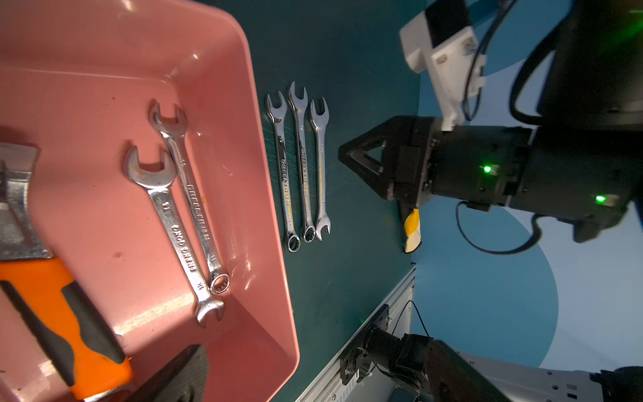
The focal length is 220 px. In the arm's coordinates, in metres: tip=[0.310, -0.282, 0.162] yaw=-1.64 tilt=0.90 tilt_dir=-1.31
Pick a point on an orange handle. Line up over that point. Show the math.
Orange handle: pixel (68, 325)
Spot straight below the gripper: (186, 249)
Gap right in the picture ≈ -0.070 m
Gap up in the picture ≈ -0.020 m
Picture right, in the arm's axes = (cos(yaw), sin(yaw)) = (cos(-1.64), sin(-1.64)) = (-0.069, -0.998)
Picture up, in the arm's axes = (-sin(yaw), cos(yaw)) = (0.998, -0.069)
Move = gap right × picture right + gap up × picture up = -0.070 × (-0.069, -0.998) + (-0.020) × (0.998, -0.069) = (-0.015, 0.071) m
New position = tip + move = (0.310, -0.282) + (-0.015, 0.071) = (0.295, -0.211) m
Distance to move = √((-0.015)² + 0.071²) = 0.073 m
Lined up already (within 0.02 m)? 0.073 ≥ 0.02, so no
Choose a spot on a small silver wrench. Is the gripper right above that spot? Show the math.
Small silver wrench: pixel (278, 113)
Spot straight below the gripper: (186, 249)
Gap right in the picture ≈ 0.100 m
Gap up in the picture ≈ 0.110 m
Picture right, in the arm's axes = (cos(yaw), sin(yaw)) = (cos(-1.64), sin(-1.64)) = (-0.069, -0.998)
Picture up, in the arm's axes = (-sin(yaw), cos(yaw)) = (0.998, -0.069)
Move = gap right × picture right + gap up × picture up = 0.100 × (-0.069, -0.998) + 0.110 × (0.998, -0.069) = (0.103, -0.107) m
New position = tip + move = (0.310, -0.282) + (0.103, -0.107) = (0.413, -0.389) m
Distance to move = √(0.103² + (-0.107)²) = 0.149 m
Lined up (within 0.02 m)? 0.149 ≥ 0.02, so no
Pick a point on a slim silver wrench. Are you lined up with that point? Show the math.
Slim silver wrench: pixel (300, 104)
Spot straight below the gripper: (186, 249)
Gap right in the picture ≈ 0.131 m
Gap up in the picture ≈ 0.123 m
Picture right, in the arm's axes = (cos(yaw), sin(yaw)) = (cos(-1.64), sin(-1.64)) = (-0.069, -0.998)
Picture up, in the arm's axes = (-sin(yaw), cos(yaw)) = (0.998, -0.069)
Move = gap right × picture right + gap up × picture up = 0.131 × (-0.069, -0.998) + 0.123 × (0.998, -0.069) = (0.114, -0.139) m
New position = tip + move = (0.310, -0.282) + (0.114, -0.139) = (0.424, -0.421) m
Distance to move = √(0.114² + (-0.139)²) = 0.180 m
Lined up (within 0.02 m)? 0.180 ≥ 0.02, so no
